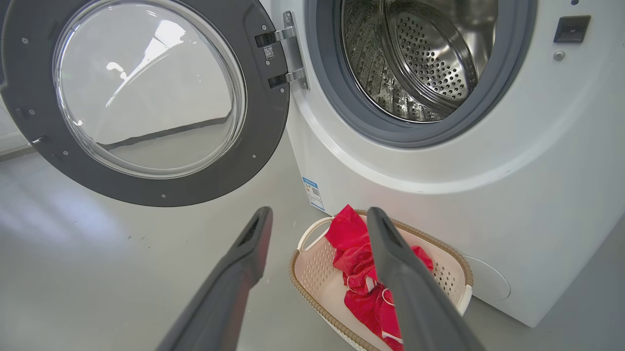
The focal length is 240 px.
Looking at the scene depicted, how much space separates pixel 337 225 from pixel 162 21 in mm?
481

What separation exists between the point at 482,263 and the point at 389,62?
2.082 feet

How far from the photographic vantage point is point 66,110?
0.370 meters

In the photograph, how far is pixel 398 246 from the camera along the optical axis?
0.273 ft

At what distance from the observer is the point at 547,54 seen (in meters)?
0.227

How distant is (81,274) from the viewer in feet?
2.815

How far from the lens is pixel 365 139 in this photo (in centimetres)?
48.4

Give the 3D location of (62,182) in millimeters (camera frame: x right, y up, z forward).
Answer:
(-1712, 86, 1584)

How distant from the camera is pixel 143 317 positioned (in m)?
0.662

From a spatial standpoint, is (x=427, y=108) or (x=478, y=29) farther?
(x=427, y=108)

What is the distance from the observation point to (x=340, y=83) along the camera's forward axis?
19.50 inches

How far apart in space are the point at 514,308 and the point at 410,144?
0.350 m

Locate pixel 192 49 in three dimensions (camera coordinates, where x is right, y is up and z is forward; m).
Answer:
(-0.193, 0.237, 0.382)

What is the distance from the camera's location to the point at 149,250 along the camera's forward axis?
88.0cm

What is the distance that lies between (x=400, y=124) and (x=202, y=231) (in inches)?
30.61

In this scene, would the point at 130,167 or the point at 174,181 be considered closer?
the point at 130,167

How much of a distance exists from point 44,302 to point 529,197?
135.1cm

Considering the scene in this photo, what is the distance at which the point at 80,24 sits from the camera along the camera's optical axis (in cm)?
33.2

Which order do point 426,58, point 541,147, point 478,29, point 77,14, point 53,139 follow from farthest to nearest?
point 426,58, point 478,29, point 53,139, point 77,14, point 541,147

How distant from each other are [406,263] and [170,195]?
1.847 feet

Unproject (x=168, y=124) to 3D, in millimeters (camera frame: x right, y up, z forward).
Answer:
(-252, 125, 419)

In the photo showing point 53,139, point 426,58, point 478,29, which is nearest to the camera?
point 53,139
